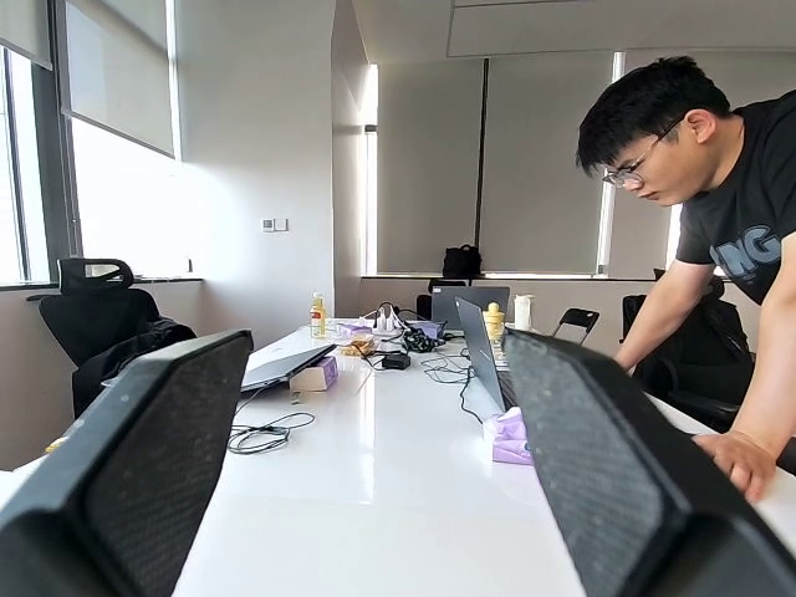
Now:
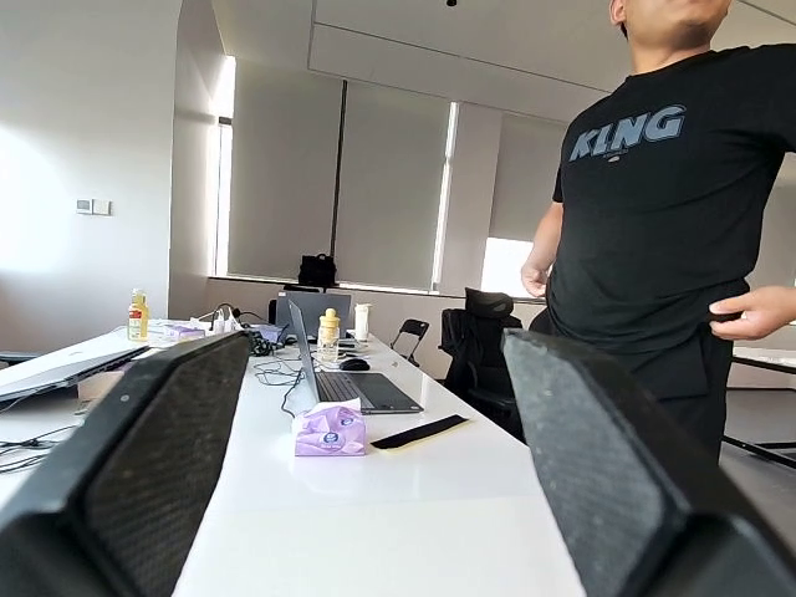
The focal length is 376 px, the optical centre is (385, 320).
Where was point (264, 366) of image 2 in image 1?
[431, 362]
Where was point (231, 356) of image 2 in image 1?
on the gripper
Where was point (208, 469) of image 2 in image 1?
on the gripper
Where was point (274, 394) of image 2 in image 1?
[450, 393]
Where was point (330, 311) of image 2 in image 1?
[493, 305]
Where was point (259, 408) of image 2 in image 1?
[440, 407]
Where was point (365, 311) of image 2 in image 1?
[526, 303]
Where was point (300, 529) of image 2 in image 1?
[525, 549]
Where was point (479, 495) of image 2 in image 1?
hidden
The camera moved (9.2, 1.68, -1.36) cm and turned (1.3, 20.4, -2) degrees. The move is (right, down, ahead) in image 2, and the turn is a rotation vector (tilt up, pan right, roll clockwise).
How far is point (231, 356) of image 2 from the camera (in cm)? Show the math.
In image 1: it moves with the camera, so can't triangulate
Estimated depth ≈ 9.2 cm
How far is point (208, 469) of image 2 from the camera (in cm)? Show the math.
In image 1: it moves with the camera, so can't triangulate
Estimated depth ≈ 8.2 cm
